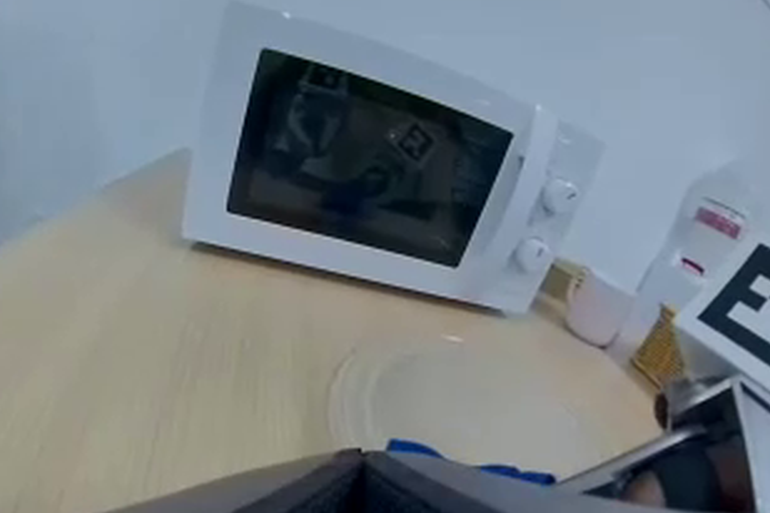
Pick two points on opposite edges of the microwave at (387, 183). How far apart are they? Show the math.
Physical span: about 23.4 cm
Edges: (366, 278), (416, 59)
Span in pixels = sqrt((416 - 366)^2 + (278 - 59)^2) = 225 px
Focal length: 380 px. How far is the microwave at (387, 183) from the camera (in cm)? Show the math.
Distance from the camera = focal length * physical span / span in pixels = 380 * 23.4 / 225 = 39.5 cm
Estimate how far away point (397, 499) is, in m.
0.086
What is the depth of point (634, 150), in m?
1.141
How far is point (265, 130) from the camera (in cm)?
34.6
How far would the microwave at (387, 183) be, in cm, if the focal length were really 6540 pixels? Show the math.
Distance from the camera = focal length * physical span / span in pixels = 6540 * 23.4 / 225 = 680.2 cm
